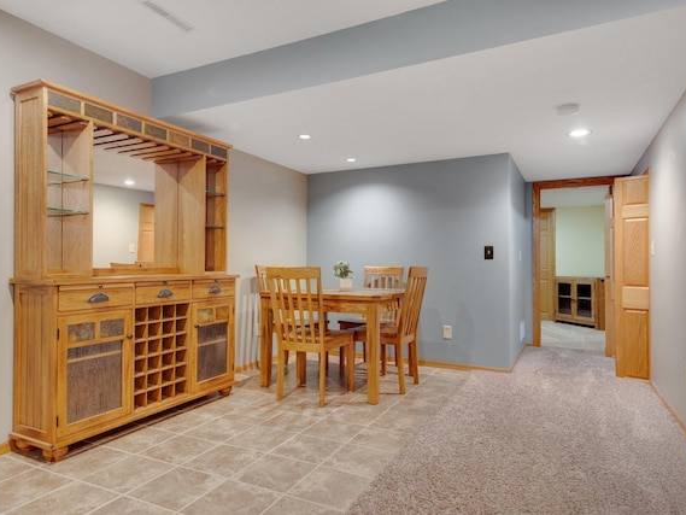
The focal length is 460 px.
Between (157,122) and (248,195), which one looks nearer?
(157,122)

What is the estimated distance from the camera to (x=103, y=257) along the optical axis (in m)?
2.91

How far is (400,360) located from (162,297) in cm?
185

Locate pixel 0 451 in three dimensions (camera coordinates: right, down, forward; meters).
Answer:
(-1.81, 1.03, 2.41)

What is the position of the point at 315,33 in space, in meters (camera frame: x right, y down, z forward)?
(-0.17, -1.35, 2.80)

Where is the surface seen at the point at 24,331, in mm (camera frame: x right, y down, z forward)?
(-1705, 394, 2442)

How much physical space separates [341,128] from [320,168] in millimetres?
1526

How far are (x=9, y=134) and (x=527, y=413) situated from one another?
362 cm

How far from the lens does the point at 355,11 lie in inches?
101

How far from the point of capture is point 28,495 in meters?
2.01

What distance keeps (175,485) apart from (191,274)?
1561 mm

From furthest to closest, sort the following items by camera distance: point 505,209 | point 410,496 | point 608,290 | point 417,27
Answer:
point 608,290 → point 505,209 → point 417,27 → point 410,496

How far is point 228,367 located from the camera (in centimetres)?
353

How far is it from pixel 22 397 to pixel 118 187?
1.40m

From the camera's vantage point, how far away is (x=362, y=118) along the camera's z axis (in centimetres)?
350

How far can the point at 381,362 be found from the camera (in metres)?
4.41

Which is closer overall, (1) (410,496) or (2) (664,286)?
(1) (410,496)

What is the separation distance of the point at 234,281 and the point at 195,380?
2.57 ft

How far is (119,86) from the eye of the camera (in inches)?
125

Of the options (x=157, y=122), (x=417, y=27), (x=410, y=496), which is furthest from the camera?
(x=157, y=122)

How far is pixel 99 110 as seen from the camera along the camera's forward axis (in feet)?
8.79

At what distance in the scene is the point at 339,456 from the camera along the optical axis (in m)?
2.48

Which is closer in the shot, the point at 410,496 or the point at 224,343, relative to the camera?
the point at 410,496
